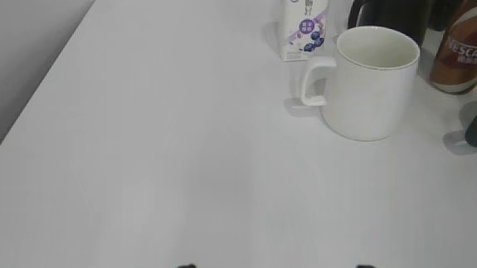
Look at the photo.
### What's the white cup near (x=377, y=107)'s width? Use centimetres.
10.7 cm

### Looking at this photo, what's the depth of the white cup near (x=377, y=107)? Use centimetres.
40.5 cm

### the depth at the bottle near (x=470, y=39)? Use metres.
0.448 m

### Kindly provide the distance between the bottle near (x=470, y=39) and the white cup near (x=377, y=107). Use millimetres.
146 mm

